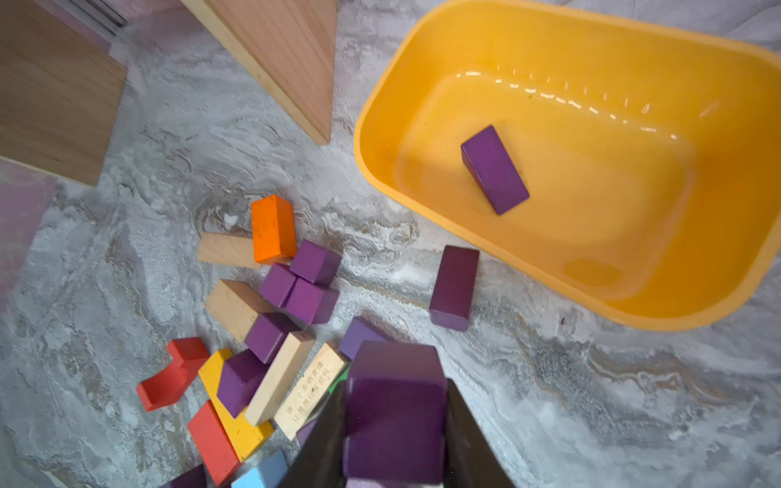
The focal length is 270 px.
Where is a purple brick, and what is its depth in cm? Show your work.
Position in the image: (454, 287)
Edges: (447, 327), (459, 247)
Apparent size = sqrt((459 - 447)^2 + (327 - 247)^2) = 81 px
Real size ≈ 6.2 cm
Distance = focal length * real size / apparent size = 270 * 6.2 / 81 = 20.7 cm
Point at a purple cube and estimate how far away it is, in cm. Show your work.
Position in the image: (484, 155)
Edges: (473, 136), (515, 205)
Apparent size = sqrt((515 - 473)^2 + (205 - 136)^2) = 81 px
Real size ≈ 6.3 cm
Distance = focal length * real size / apparent size = 270 * 6.3 / 81 = 21.0 cm
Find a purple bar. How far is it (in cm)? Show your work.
Position in the image: (362, 331)
Edges: (350, 359), (374, 326)
Apparent size = sqrt((374 - 350)^2 + (359 - 326)^2) = 41 px
Real size ≈ 3.3 cm
Distance = focal length * real size / apparent size = 270 * 3.3 / 41 = 21.7 cm
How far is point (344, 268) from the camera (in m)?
0.264
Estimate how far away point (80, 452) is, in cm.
30.6
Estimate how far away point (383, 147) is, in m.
0.247
